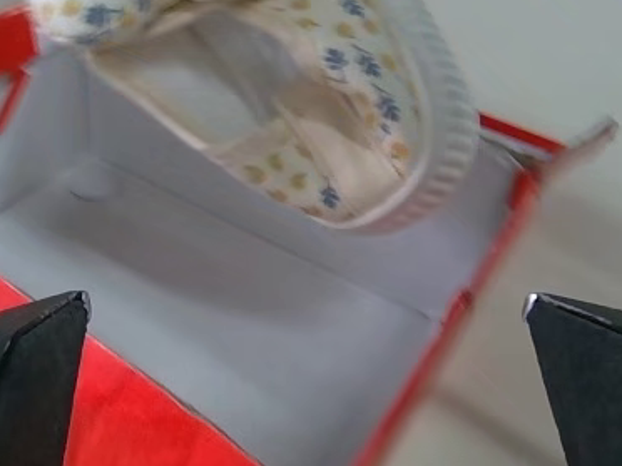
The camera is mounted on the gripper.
(1) Who is nearer to the camera, the surface at <331, 349> or the surface at <427, 65>? Format: JSON
Solution: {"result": "surface at <427, 65>"}
(2) What depth does the camera see the surface at <435, 131> at, in cm? Format: JSON
Solution: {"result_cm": 17.1}
(3) How distant is the surface at <427, 65> from the surface at <66, 384>, in cm? Format: JSON
Solution: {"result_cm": 11.9}
(4) Looking at this photo, what's the depth of the surface at <66, 384>, in cm? Format: JSON
Solution: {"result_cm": 9.0}
(5) Estimate depth: the surface at <111, 304>. I need it in cm. Format: JSON
Solution: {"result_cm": 23.2}
(6) How far into the scene is the surface at <166, 258>, counting from the camera, in cm? Format: JSON
Solution: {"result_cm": 25.3}
(7) I want to know how far the surface at <273, 405> is from the camera. I need it in cm. Format: JSON
Solution: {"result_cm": 21.2}
